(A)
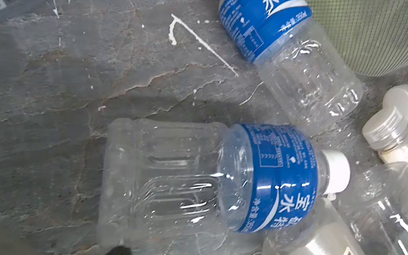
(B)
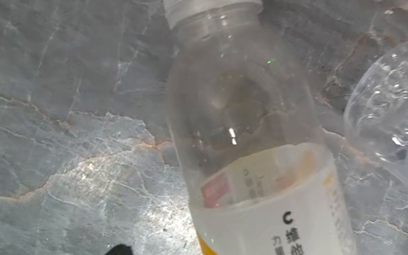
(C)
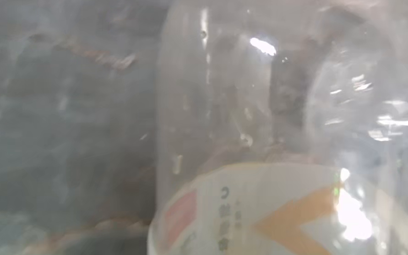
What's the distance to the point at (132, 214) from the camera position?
13 cm.
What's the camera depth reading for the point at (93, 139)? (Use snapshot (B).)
18 cm.
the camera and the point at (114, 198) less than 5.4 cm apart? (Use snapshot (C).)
No.
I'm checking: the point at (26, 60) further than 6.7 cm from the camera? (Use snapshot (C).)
Yes.
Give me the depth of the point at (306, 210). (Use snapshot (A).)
19 cm.
